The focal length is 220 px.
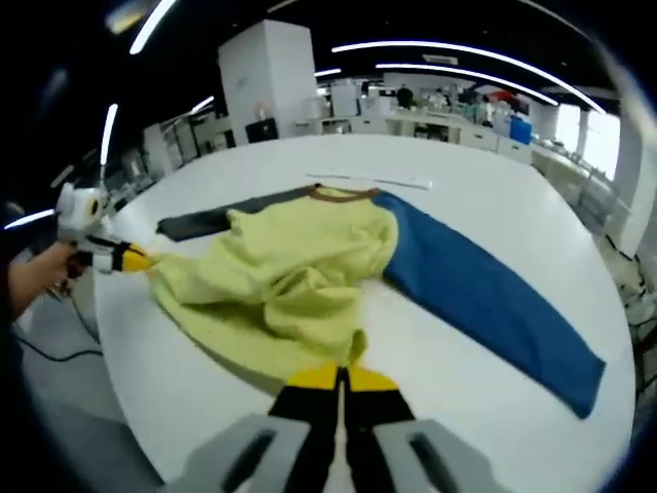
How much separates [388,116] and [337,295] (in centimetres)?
241.2

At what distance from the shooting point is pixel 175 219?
0.41 metres

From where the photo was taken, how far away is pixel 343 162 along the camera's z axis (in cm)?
54.0

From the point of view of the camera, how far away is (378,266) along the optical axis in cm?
21.7

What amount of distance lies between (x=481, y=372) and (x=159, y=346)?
0.32 meters

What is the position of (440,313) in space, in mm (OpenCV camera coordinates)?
(94, 46, 177)

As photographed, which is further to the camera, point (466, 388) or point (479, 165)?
point (479, 165)

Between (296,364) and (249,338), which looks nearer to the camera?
(296,364)

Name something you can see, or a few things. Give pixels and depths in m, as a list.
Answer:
- blue sleeve (482, 298): 0.181 m

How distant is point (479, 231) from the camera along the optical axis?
0.27 m

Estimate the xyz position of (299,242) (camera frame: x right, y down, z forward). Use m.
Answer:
(-0.046, -0.025, 0.257)

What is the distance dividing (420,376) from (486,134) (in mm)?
2321

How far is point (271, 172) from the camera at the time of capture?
1.846ft

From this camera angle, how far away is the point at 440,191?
0.37m

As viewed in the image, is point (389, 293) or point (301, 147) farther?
point (301, 147)

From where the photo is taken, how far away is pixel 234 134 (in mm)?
2726

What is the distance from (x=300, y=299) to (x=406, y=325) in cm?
8.9

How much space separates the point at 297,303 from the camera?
16.6cm
